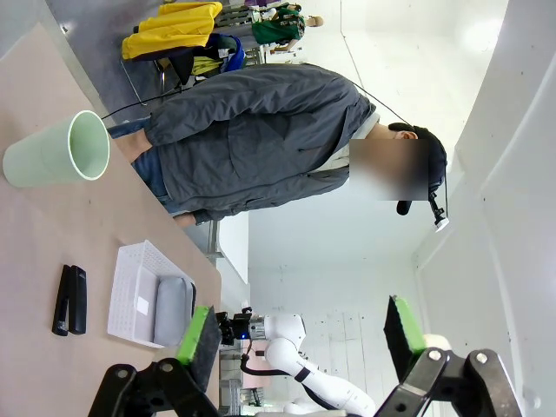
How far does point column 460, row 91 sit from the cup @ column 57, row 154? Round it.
160 in
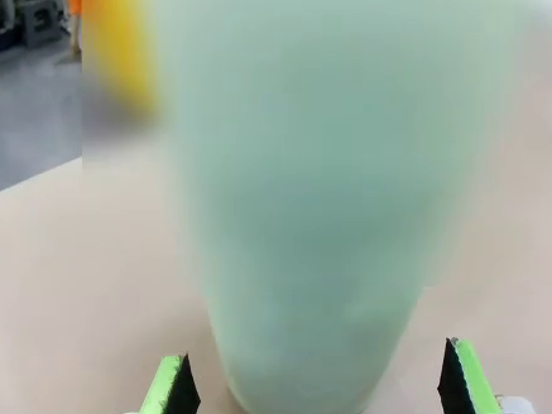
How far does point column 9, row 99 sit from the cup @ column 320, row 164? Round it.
114 in
